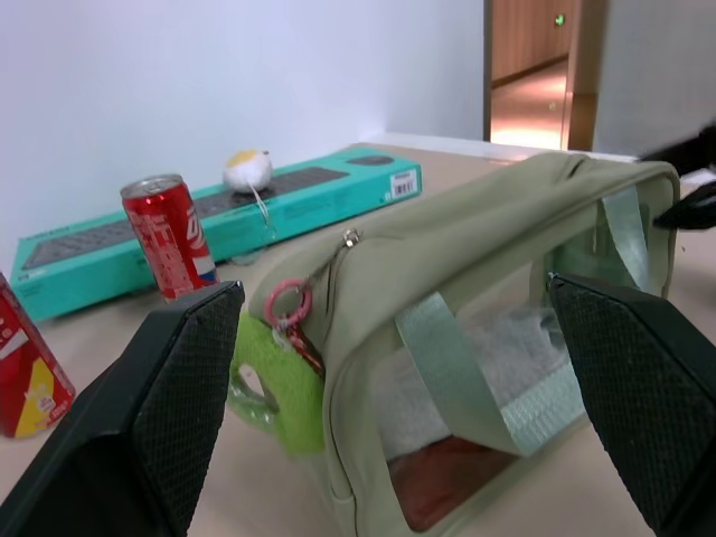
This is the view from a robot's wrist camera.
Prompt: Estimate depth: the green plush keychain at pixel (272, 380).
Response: ~0.174 meters

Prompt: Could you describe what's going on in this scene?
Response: A pale green zippered pouch with clear windows sits on a light tabletop between two dark gripper fingers, with a fuzzy green charm hanging from it. Behind it are red drink cans and a long teal box with a small round white and yellow plush on top. A pale wall fills the background, with an open doorway to the right.

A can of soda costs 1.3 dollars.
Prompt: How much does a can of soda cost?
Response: A can of soda costs 1.3 dollars.

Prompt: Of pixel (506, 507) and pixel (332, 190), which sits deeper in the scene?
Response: pixel (332, 190)

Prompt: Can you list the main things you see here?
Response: Pencil-case-like pouch, red cans, teal box, small white plush, green fuzzy charm

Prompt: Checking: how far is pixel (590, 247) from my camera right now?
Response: ~0.245 meters

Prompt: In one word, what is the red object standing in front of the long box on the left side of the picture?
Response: Can

